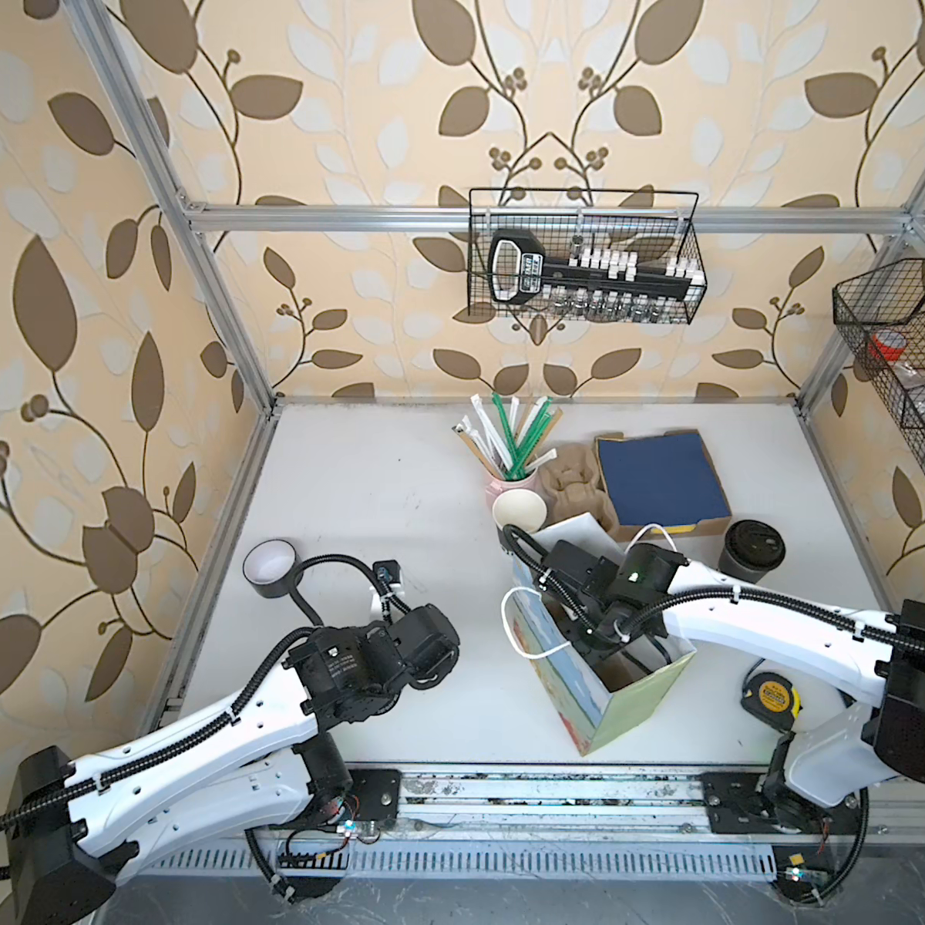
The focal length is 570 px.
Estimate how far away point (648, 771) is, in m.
0.782
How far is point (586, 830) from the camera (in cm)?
74.3
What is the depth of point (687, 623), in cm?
51.9
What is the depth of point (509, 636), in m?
0.582
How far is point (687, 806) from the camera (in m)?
0.765
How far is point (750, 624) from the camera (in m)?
0.490
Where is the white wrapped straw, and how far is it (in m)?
(496, 441), 0.985 m
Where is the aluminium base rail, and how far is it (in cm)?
(593, 842), 72.7 cm
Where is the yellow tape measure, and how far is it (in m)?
(770, 696), 0.811 m
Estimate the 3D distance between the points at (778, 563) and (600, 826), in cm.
45.4
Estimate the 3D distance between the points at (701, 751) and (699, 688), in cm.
8.6
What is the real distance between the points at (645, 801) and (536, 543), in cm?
38.9
